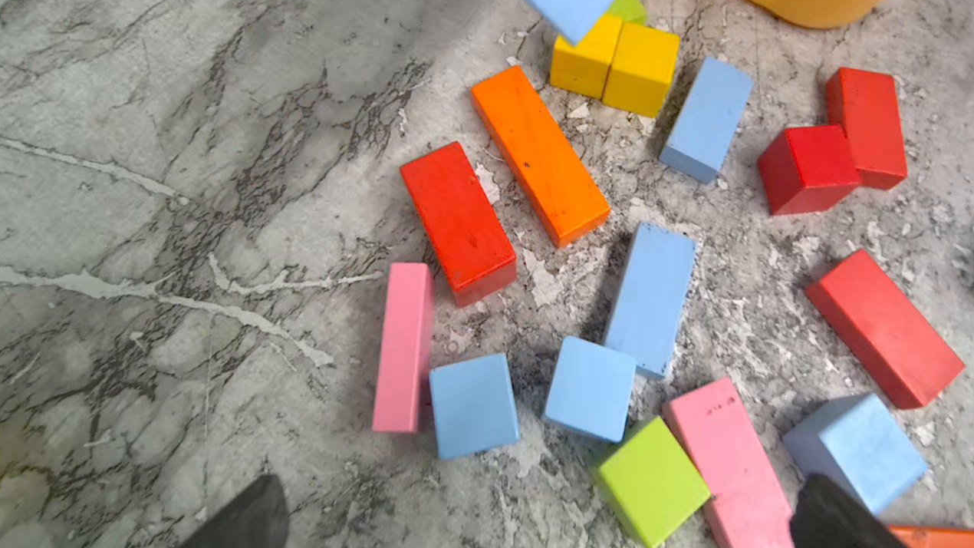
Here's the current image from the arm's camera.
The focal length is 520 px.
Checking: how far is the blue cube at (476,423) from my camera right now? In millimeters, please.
183 millimeters
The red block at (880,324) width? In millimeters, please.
32 millimeters
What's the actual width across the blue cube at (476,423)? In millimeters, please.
28 millimeters
